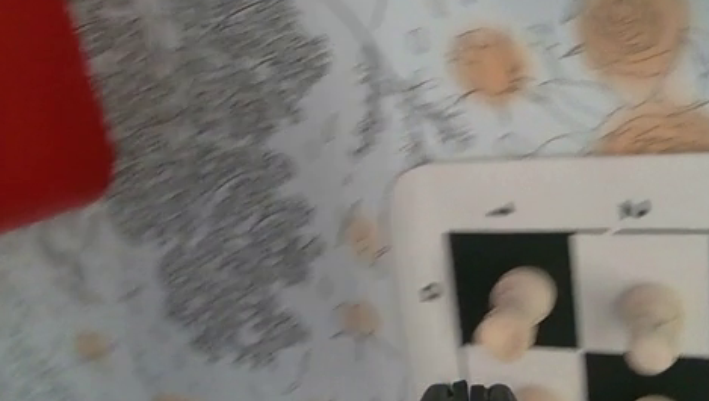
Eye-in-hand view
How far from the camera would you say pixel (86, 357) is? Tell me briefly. About 276 mm.
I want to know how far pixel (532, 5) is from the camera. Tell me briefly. Somewhere near 167 mm.
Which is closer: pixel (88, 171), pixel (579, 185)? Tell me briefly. Closer: pixel (579, 185)
